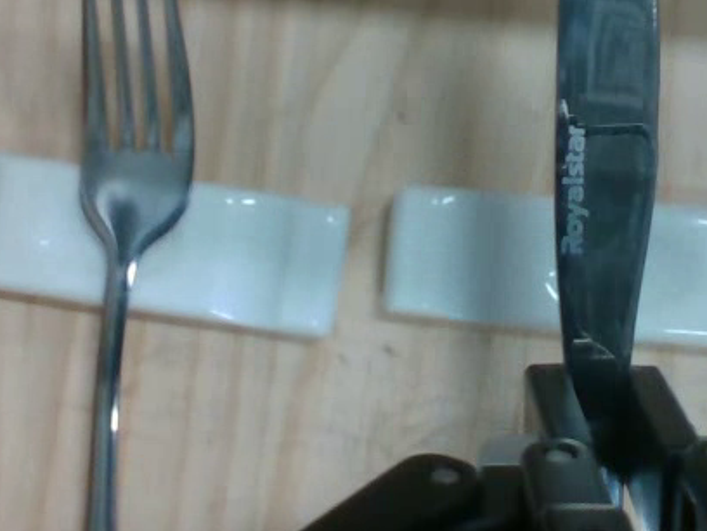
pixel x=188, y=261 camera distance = 26.9 centimetres.
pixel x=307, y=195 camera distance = 27.3 centimetres.
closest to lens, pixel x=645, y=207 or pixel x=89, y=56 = Pixel x=645, y=207.
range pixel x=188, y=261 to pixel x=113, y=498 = 6.4 centimetres.
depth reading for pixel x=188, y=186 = 26.8 centimetres.
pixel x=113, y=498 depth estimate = 27.6 centimetres.
